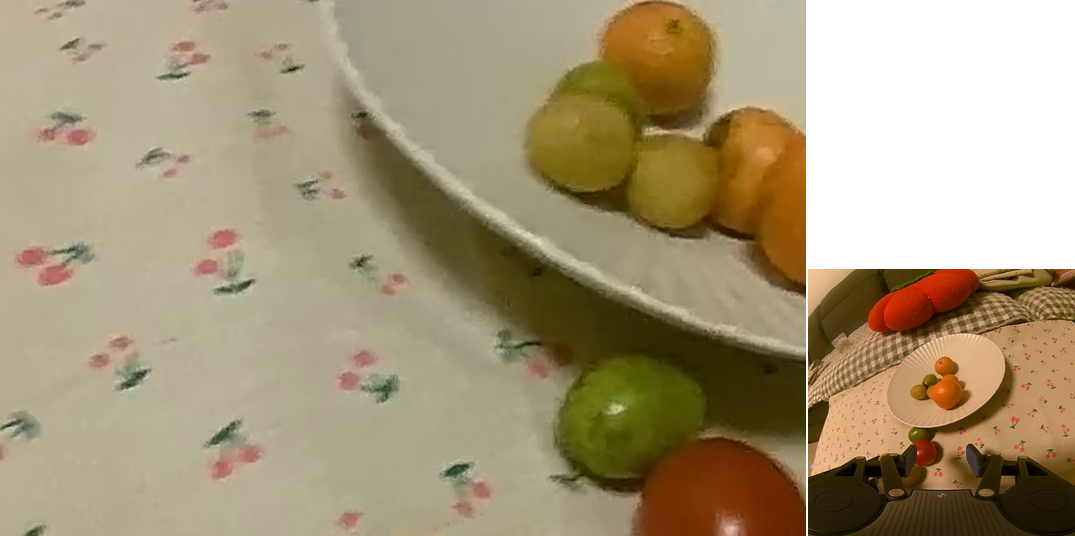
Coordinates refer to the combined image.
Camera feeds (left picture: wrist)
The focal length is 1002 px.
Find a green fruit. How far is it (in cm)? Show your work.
Pixel: (630, 414)
Opposite edges: (566, 462), (682, 370)
Apparent size = √((682 - 566)² + (462 - 370)²) = 148 px
True size ≈ 3.1 cm
Distance from the camera = focal length × true size / apparent size = 1002 × 3.1 / 148 = 21.0 cm
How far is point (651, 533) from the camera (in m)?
0.188
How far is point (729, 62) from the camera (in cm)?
31.1
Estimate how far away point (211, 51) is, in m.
0.271
